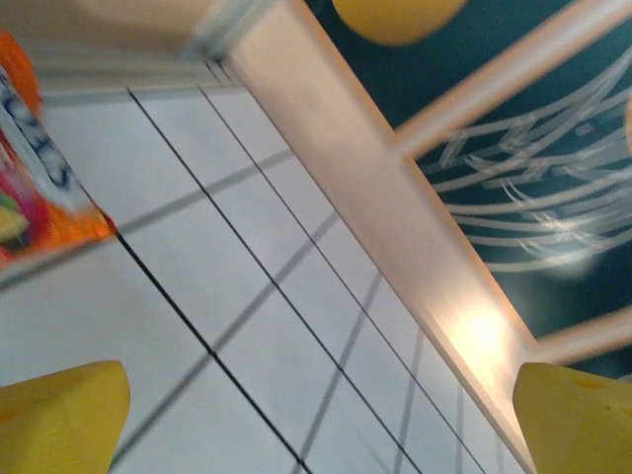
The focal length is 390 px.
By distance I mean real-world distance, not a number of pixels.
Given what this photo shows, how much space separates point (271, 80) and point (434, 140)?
0.225 m

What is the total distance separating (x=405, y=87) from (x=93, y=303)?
41.1 cm

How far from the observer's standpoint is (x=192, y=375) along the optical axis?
24.0cm

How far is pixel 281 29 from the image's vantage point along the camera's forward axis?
1.604ft

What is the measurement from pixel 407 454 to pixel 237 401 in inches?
8.10

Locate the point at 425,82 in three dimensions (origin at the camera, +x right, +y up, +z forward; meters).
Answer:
(0.132, 0.187, 0.463)

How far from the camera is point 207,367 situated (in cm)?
25.1

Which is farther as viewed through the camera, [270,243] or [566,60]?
[566,60]

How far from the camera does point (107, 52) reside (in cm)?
32.7

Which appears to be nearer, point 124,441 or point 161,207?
point 124,441

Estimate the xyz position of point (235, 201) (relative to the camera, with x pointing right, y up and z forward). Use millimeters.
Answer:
(-73, 34, 361)

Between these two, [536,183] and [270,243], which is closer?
[270,243]

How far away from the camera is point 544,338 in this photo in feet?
1.731

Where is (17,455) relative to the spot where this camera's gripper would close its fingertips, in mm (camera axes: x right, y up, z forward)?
(-48, 0, -32)

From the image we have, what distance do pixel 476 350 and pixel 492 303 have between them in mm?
78

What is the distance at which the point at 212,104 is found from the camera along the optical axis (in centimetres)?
41.6

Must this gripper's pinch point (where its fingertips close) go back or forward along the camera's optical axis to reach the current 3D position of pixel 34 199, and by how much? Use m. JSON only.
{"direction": "forward", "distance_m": 0.091}

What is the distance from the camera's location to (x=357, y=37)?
0.469 metres

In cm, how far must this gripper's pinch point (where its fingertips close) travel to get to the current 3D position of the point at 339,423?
25.5

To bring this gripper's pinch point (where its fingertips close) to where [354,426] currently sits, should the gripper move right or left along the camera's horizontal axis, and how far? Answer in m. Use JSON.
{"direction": "right", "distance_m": 0.033}

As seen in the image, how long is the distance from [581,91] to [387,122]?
8.27 inches

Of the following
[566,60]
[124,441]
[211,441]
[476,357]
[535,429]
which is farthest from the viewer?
[476,357]

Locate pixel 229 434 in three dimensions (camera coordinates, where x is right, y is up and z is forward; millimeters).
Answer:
(-52, -120, 239)

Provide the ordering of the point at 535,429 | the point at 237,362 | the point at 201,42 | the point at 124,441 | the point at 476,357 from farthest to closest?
1. the point at 476,357
2. the point at 201,42
3. the point at 237,362
4. the point at 124,441
5. the point at 535,429

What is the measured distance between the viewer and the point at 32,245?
0.604 ft

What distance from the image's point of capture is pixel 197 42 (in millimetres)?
491

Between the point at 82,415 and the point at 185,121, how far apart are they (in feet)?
1.072
